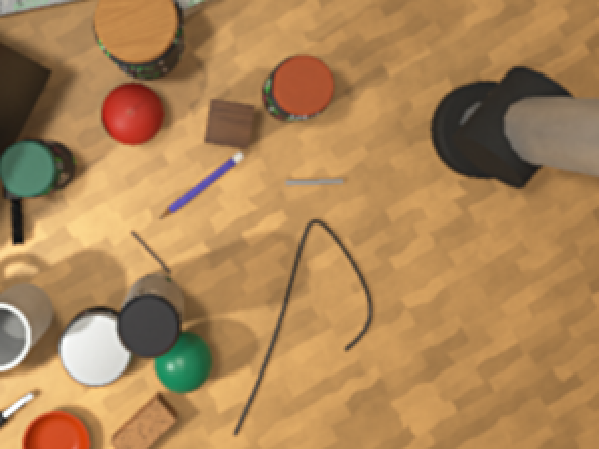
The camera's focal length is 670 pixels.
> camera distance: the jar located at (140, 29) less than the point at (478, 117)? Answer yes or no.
yes
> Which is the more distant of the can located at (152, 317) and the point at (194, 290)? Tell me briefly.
Probably the point at (194, 290).
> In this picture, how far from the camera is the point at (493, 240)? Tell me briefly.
Somewhere near 0.851 metres.
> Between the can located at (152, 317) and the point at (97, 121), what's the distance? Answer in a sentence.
It's about 0.247 metres.
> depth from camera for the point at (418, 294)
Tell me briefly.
Roughly 0.844 metres.
